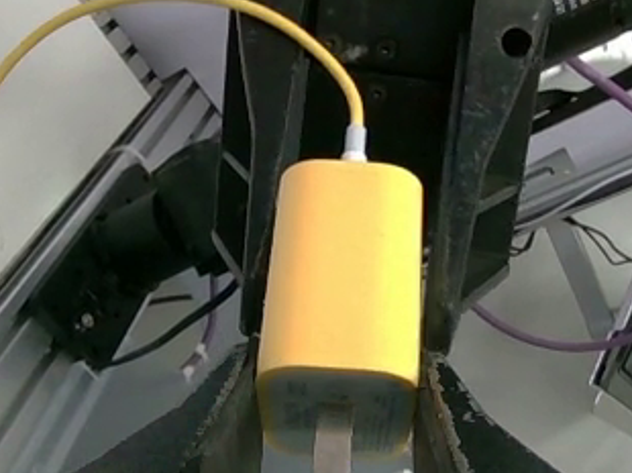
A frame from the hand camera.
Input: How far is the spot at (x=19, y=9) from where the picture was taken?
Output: 650 mm
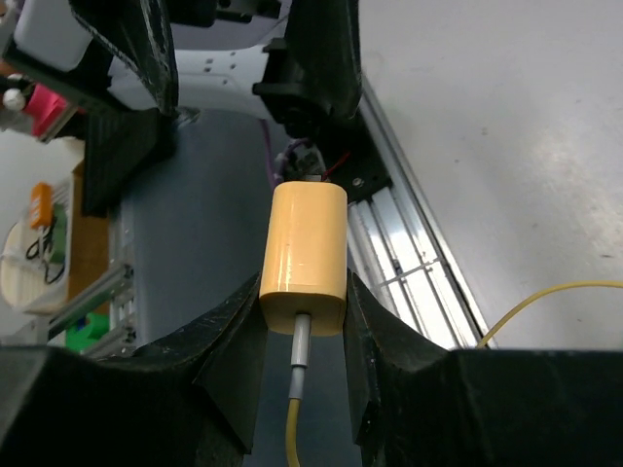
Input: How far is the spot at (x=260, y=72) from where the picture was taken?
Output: 388 mm
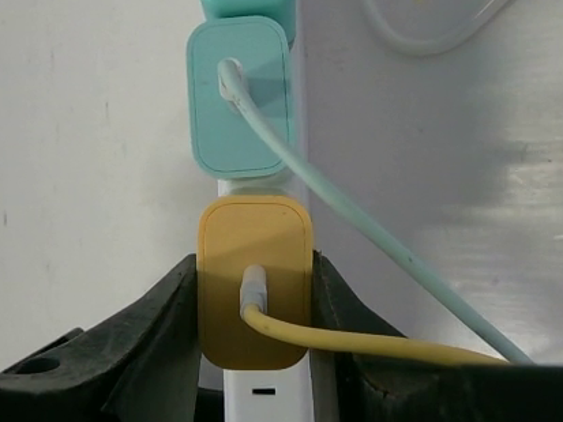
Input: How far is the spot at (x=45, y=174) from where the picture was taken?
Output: 406 mm
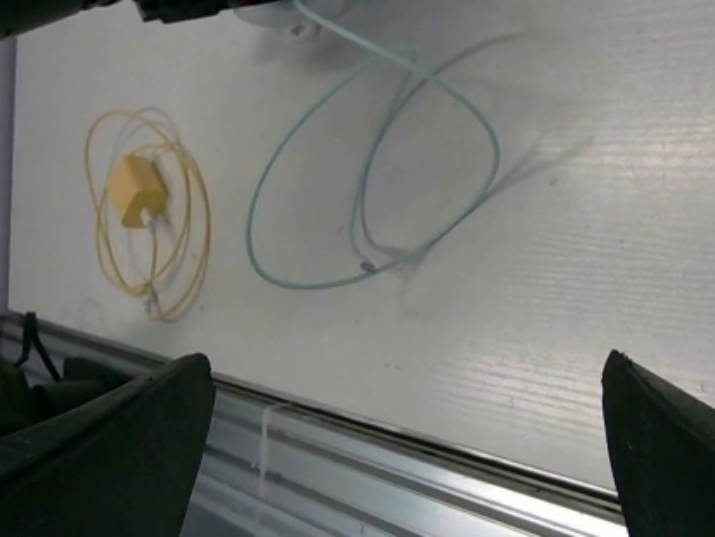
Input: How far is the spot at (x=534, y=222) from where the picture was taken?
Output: 321 mm
